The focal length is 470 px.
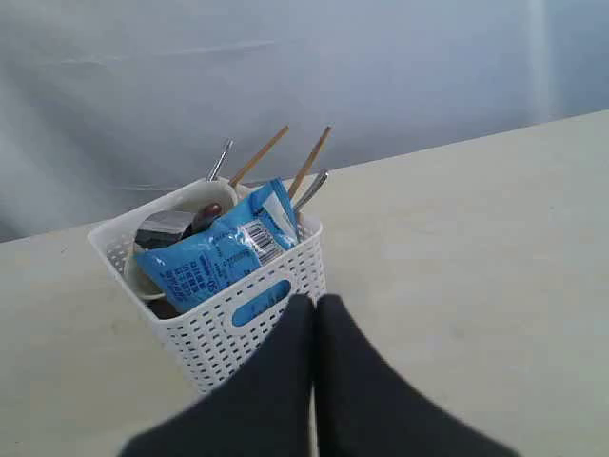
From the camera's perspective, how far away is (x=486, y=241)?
1.533ft

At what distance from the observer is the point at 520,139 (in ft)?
2.152

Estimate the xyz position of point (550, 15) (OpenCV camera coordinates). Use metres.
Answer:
(0.448, -0.351, 0.861)

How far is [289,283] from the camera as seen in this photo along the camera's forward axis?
0.373 m

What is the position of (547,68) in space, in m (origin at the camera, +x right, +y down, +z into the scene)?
(0.467, -0.269, 0.909)

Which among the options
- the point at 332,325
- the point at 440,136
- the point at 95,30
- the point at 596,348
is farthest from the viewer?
the point at 440,136

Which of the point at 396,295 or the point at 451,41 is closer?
the point at 396,295

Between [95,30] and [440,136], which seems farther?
[440,136]

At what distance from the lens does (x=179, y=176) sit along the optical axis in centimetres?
99.4

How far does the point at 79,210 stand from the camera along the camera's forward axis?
1020 mm

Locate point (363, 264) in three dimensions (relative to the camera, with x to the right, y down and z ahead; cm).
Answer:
(6.1, 5.7, 47.8)

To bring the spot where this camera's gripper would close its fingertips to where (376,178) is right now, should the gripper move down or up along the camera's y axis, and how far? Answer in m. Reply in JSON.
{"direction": "up", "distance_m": 0.075}

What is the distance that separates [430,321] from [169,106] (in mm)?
719

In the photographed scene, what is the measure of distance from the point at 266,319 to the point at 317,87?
644 millimetres

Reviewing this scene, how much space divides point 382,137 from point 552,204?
19.78 inches

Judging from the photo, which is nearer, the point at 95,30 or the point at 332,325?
the point at 332,325

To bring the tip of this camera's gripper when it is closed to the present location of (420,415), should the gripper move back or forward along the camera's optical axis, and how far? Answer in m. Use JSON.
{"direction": "back", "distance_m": 0.054}

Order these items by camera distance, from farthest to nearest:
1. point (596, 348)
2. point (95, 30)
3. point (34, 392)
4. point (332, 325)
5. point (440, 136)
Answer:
point (440, 136), point (95, 30), point (34, 392), point (596, 348), point (332, 325)

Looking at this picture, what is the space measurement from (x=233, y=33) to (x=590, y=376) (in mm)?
778

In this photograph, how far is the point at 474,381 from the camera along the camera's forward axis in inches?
13.05

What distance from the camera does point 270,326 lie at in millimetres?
374

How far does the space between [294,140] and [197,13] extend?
296 millimetres

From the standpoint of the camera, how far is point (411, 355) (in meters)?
0.362

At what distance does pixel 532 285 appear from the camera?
0.401 m

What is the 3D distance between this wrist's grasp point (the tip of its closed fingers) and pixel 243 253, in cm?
23.2

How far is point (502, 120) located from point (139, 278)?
80.7 cm

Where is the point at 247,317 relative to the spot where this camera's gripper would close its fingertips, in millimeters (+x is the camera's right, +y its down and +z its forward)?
(-44, 49, 235)
